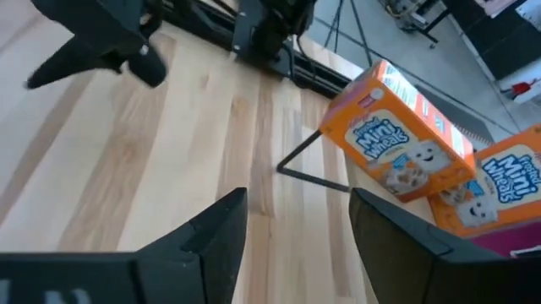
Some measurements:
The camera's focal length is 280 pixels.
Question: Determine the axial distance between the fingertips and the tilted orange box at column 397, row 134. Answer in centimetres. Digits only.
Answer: 12.8

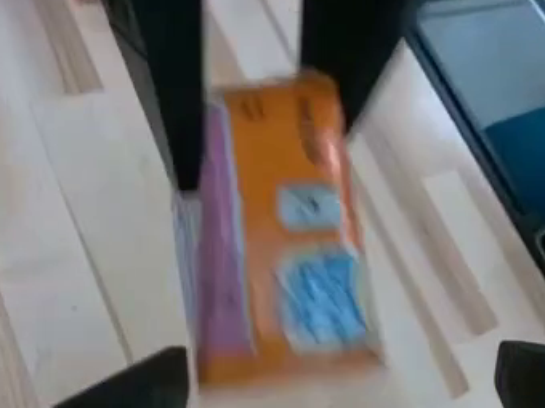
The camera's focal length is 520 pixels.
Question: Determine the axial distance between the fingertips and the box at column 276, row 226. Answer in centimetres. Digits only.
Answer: 1.0

